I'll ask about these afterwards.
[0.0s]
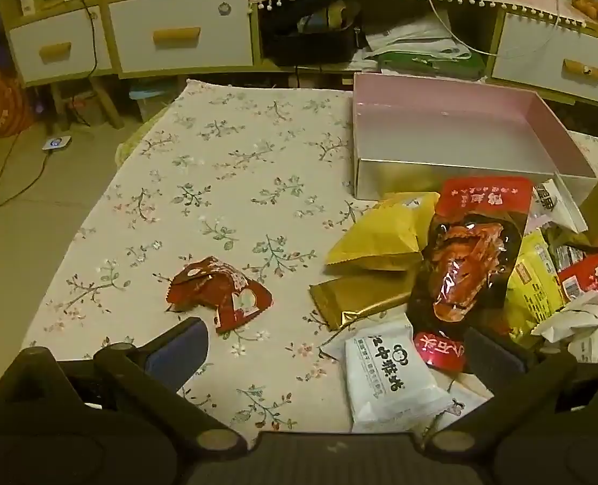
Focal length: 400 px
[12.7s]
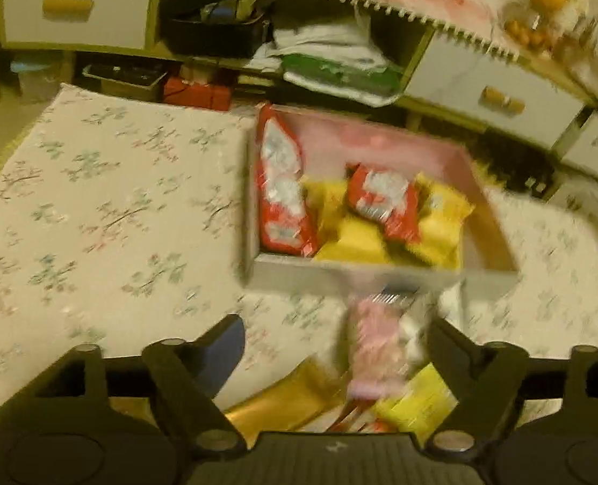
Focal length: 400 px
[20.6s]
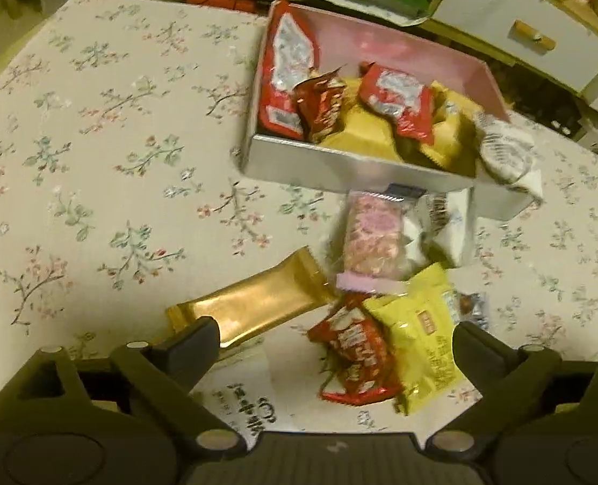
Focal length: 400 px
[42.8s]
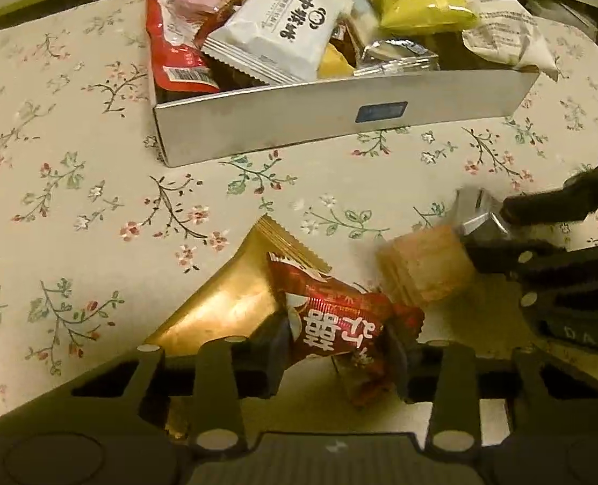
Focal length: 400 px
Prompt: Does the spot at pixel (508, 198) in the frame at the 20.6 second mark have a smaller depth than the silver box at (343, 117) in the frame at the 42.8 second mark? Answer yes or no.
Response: No.

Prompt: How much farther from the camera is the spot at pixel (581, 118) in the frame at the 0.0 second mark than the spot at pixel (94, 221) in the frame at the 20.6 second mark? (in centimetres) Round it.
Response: 68 centimeters.

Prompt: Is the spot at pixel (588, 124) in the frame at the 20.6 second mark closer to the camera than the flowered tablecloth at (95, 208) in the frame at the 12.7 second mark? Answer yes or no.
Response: No.

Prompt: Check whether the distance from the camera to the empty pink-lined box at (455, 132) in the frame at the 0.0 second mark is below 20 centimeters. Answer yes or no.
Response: No.

